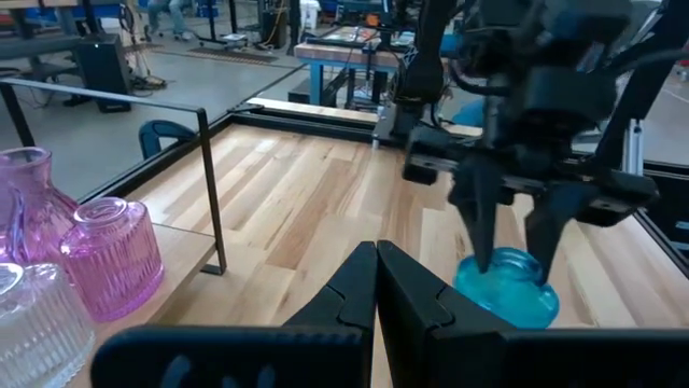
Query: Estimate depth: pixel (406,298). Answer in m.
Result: Close to 0.070 m.
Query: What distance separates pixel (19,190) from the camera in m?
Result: About 0.248 m from the camera.
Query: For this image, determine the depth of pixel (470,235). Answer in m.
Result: Around 0.263 m.
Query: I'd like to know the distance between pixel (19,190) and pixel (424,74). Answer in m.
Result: Looks like 0.543 m.
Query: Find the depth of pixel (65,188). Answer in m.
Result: 2.047 m.
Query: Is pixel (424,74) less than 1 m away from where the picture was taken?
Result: Yes.
